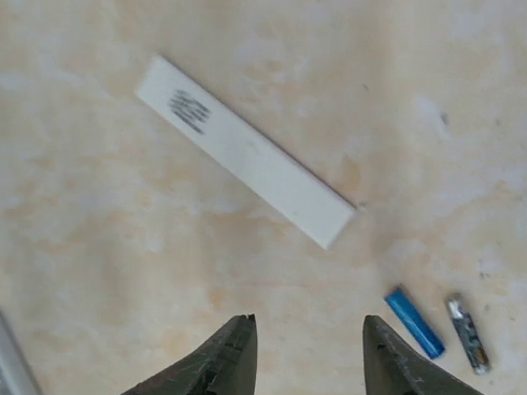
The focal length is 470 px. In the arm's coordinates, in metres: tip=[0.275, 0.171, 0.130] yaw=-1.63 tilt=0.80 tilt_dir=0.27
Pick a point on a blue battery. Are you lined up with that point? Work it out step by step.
Blue battery: at (402, 307)
Going straight down, the gripper lands at: (376, 272)
Error right in the image ≈ 0.016 m
Error up in the image ≈ -0.017 m
Image right, in the arm's axes = (cos(yaw), sin(yaw)) = (cos(-1.63), sin(-1.63)) = (-0.059, -0.998)
Image up, in the arm's axes = (-sin(yaw), cos(yaw)) = (0.998, -0.059)
Move = error right × image right + error up × image up = 0.016 × (-0.059, -0.998) + (-0.017) × (0.998, -0.059) = (-0.018, -0.015) m
New position = tip + move = (0.275, 0.171) + (-0.018, -0.015) = (0.257, 0.156) m
Distance to move = √((-0.018)² + (-0.015)²) = 0.023 m
Lined up (within 0.02 m)? 0.023 ≥ 0.02, so no
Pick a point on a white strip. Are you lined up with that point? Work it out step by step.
White strip: at (228, 138)
Going straight down, the gripper lands at: (376, 272)
Error right in the image ≈ -0.087 m
Error up in the image ≈ 0.075 m
Image right, in the arm's axes = (cos(yaw), sin(yaw)) = (cos(-1.63), sin(-1.63)) = (-0.059, -0.998)
Image up, in the arm's axes = (-sin(yaw), cos(yaw)) = (0.998, -0.059)
Move = error right × image right + error up × image up = -0.087 × (-0.059, -0.998) + 0.075 × (0.998, -0.059) = (0.080, 0.082) m
New position = tip + move = (0.275, 0.171) + (0.080, 0.082) = (0.355, 0.253) m
Distance to move = √(0.080² + 0.082²) = 0.115 m
Lined up (within 0.02 m)? 0.115 ≥ 0.02, so no
